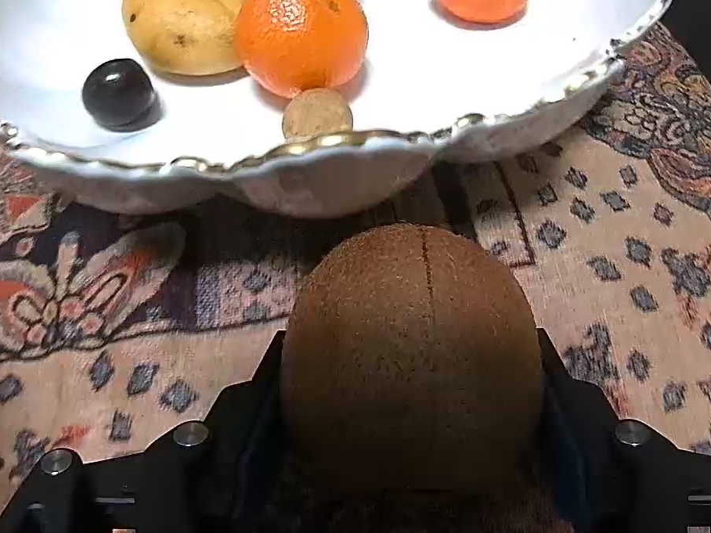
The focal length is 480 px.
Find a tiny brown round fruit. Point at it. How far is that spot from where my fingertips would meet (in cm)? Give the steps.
Where the fingertips would meet: pixel (414, 345), depth ≈ 12.9 cm
Tiny brown round fruit: pixel (413, 360), depth ≈ 7.9 cm
Ahead = object depth - fingertip depth = 7.9 - 12.9 = -5.0 cm
Right of the fingertips ≈ -0.1 cm
Down from the fingertips ≈ -1.2 cm
Straight-line distance = sqrt(ahead^2 + right^2 + down^2) = sqrt((-5.0)^2 + (-0.1)^2 + (-1.2)^2) = 5.1 cm
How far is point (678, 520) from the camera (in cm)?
5.2
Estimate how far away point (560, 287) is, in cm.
14.2
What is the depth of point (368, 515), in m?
0.103
